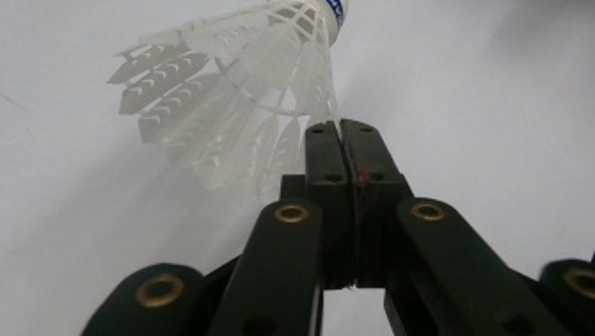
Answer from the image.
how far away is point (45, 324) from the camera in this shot The camera sees point (45, 324) at a depth of 0.160 m.
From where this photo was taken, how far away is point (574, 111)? From the lens, point (574, 111) is about 0.214 m away.
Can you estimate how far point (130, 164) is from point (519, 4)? The distance of point (519, 4) from point (130, 164) is about 0.242 m.
